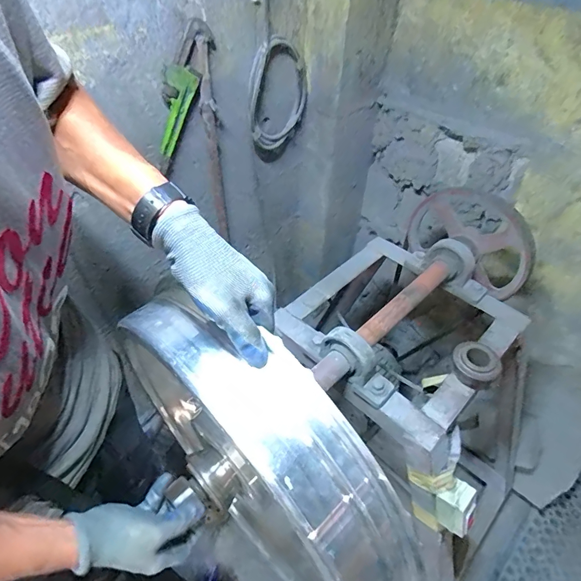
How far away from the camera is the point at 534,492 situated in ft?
3.582

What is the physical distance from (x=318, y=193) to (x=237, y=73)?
434 mm

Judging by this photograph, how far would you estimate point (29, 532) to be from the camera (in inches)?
14.86

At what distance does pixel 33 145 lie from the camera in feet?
0.933

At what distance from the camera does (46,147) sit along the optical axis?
11.77 inches

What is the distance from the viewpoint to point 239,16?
2.428 ft

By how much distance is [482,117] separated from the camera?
90.8 cm

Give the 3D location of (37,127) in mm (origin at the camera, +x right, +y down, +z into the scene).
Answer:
(-181, -117, 282)

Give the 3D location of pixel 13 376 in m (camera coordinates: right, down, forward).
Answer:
(-0.223, 0.070, 0.319)

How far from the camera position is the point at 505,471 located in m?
1.052

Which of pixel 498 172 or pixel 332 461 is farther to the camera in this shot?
pixel 498 172

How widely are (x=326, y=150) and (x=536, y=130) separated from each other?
47.9 cm

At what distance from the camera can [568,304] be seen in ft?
3.181

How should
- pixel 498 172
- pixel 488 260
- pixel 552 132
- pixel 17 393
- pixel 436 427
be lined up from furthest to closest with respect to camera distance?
pixel 488 260 > pixel 498 172 > pixel 552 132 > pixel 436 427 > pixel 17 393

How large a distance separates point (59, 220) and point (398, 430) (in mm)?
564

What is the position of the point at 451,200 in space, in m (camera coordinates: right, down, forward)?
(0.337, -0.189, 0.828)

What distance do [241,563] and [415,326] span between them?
0.885 meters

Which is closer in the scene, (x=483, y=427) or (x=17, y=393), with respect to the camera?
(x=17, y=393)

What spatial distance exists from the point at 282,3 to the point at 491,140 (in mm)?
545

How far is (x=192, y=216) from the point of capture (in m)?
0.362

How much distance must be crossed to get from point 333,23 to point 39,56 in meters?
0.694

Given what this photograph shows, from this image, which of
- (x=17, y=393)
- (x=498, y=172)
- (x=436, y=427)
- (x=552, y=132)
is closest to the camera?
(x=17, y=393)

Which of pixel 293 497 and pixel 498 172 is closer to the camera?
pixel 293 497
